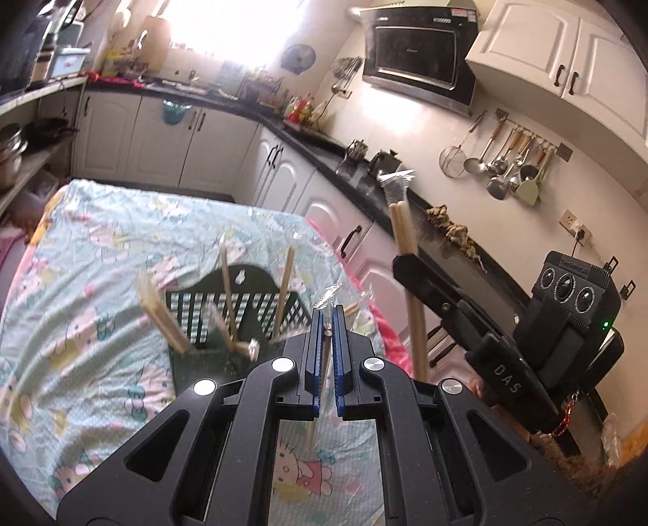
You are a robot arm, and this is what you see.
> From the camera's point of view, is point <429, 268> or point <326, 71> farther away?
point <326, 71>
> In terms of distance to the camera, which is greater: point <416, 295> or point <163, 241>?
point <163, 241>
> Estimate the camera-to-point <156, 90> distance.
96.0 centimeters
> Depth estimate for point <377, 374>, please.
7.3 centimeters
